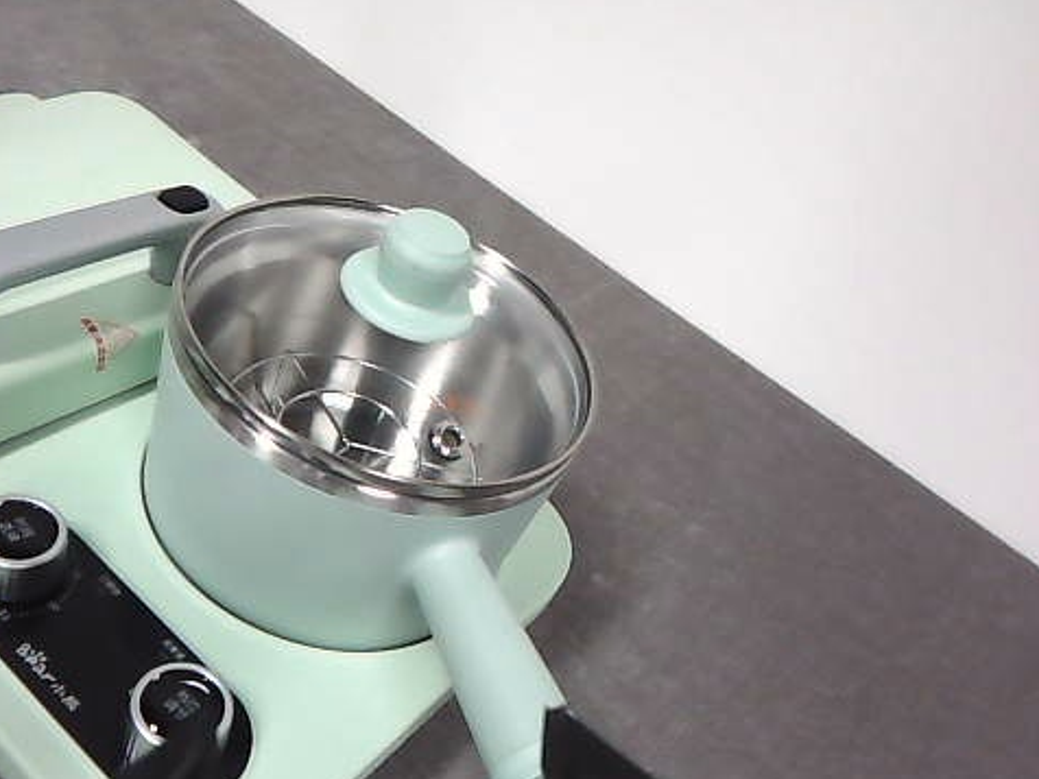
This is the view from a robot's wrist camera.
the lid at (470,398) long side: 15.4 centimetres.
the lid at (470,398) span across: 9.9 centimetres.
